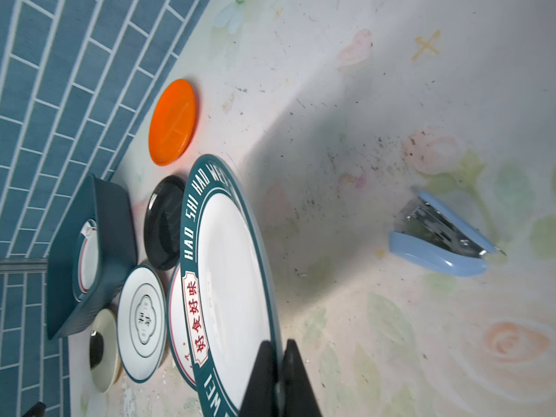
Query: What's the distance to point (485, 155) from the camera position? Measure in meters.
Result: 0.18 meters
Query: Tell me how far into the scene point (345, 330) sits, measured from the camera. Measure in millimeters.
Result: 216 millimeters
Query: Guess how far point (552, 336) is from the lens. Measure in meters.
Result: 0.14 meters
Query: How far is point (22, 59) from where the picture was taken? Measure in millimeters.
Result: 418 millimeters
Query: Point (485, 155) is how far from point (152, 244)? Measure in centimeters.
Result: 47 centimeters
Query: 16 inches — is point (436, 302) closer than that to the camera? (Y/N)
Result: Y
